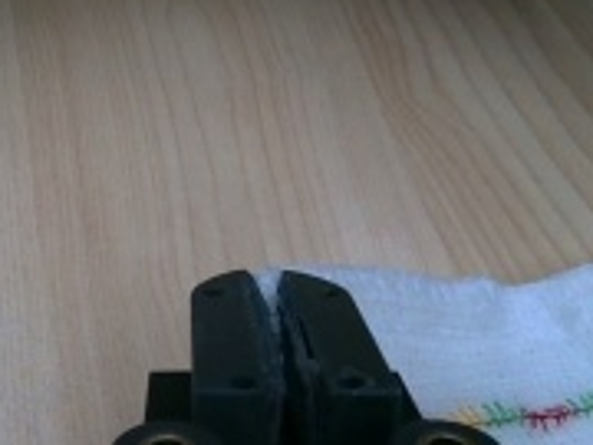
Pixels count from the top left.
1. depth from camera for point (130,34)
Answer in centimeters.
19.3 centimeters.
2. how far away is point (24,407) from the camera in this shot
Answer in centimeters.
13.0 centimeters.
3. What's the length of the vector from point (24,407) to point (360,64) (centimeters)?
12.7 centimeters.
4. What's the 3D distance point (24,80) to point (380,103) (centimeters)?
9.2 centimeters.
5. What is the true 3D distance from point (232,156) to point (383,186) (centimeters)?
3.8 centimeters.
